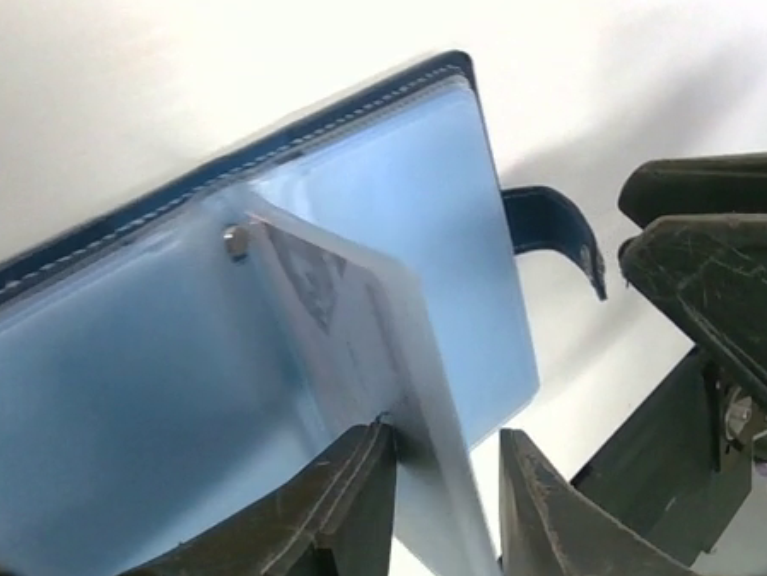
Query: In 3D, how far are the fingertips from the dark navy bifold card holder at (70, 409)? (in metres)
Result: 0.069
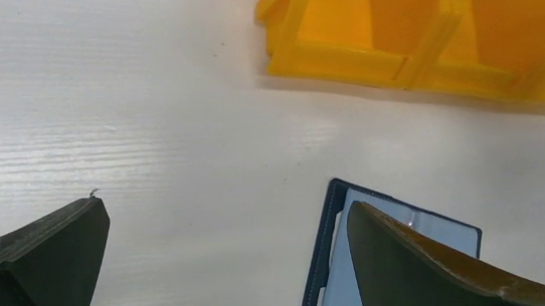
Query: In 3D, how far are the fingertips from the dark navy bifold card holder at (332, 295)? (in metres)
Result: 0.206
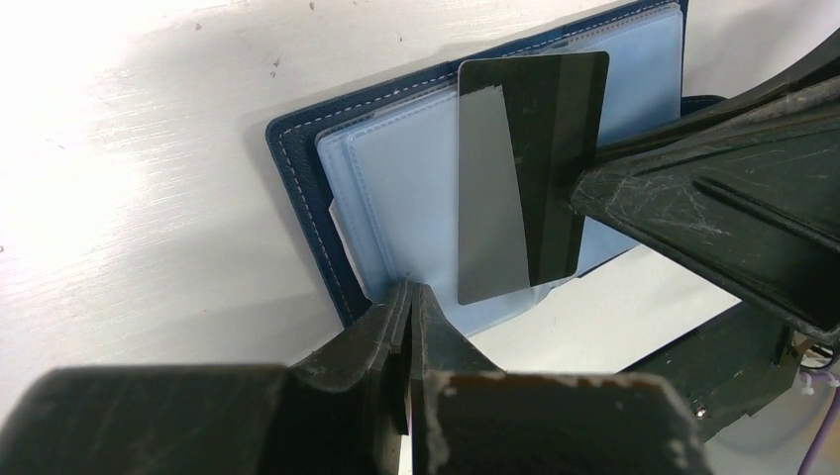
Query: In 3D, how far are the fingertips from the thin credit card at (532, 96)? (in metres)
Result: 0.075
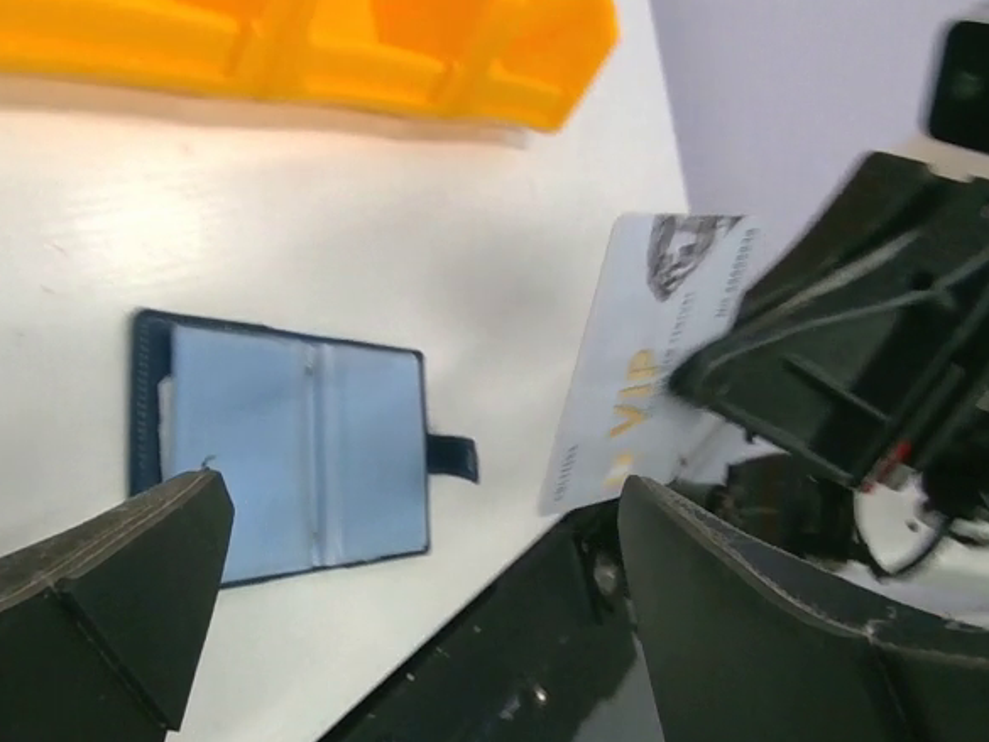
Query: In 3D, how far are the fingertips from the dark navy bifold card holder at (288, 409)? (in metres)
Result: 0.167
